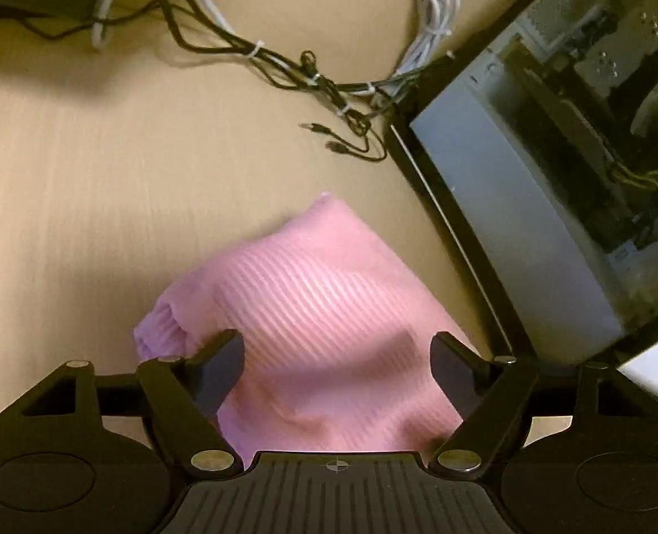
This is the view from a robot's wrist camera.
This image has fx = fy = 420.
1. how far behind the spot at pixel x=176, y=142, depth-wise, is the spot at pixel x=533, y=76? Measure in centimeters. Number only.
10.0
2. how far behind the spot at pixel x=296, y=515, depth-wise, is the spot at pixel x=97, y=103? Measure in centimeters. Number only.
18.8
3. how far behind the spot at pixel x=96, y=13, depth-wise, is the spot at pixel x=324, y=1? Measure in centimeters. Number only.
15.9
